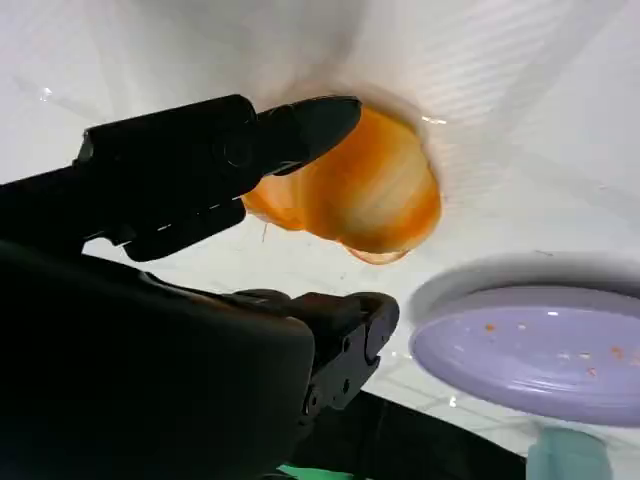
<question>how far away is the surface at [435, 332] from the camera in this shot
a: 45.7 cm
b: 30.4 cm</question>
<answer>b</answer>
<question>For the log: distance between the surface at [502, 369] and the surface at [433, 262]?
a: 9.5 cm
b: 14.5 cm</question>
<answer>b</answer>
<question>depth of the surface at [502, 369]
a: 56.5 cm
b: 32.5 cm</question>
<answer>b</answer>
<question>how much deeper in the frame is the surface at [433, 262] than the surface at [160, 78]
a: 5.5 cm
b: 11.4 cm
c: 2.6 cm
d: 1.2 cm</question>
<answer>a</answer>
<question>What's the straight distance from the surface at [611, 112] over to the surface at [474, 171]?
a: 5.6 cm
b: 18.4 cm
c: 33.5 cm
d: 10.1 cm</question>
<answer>a</answer>
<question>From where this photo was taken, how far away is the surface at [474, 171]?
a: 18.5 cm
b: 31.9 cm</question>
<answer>a</answer>
